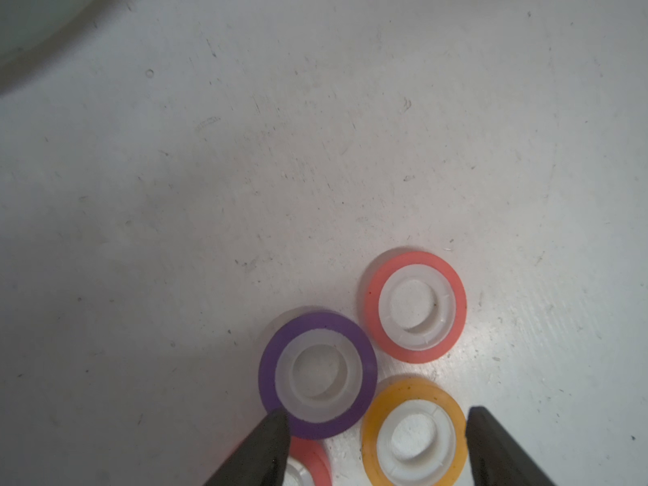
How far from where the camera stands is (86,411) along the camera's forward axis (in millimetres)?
128

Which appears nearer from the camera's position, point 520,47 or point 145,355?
point 145,355

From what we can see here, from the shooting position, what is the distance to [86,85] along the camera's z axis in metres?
0.14

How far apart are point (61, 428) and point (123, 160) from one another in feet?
0.36

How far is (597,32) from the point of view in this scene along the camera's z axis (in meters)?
0.16

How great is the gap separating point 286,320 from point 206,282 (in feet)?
0.13

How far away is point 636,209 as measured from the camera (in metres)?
0.14

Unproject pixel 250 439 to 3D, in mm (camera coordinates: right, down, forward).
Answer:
(-20, 51, 76)

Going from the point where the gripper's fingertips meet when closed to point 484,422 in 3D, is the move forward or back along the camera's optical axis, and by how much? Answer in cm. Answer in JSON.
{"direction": "back", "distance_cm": 1.8}

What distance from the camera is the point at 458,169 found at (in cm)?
14.4

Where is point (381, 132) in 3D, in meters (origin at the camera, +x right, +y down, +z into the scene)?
(0.032, -0.055, 0.146)

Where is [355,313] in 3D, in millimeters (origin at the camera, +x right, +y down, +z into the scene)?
(17, 34, 134)

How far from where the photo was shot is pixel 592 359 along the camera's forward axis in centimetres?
13.1

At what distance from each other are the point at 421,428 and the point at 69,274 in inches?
6.86

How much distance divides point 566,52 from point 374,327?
0.645 ft

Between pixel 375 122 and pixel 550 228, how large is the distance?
11.4 centimetres

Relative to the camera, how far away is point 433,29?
15.4 cm

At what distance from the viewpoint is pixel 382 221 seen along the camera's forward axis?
0.14m

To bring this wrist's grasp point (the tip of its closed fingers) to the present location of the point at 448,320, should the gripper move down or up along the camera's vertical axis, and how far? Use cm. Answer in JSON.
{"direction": "up", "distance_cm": 1.9}

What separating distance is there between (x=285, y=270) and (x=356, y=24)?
131 millimetres

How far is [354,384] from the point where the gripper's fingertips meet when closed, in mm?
38

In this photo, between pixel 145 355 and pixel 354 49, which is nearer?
pixel 145 355

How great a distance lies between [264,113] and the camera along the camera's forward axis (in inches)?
5.73

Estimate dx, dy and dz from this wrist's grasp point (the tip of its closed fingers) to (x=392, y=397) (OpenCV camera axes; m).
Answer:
(0.020, 0.014, 0.033)
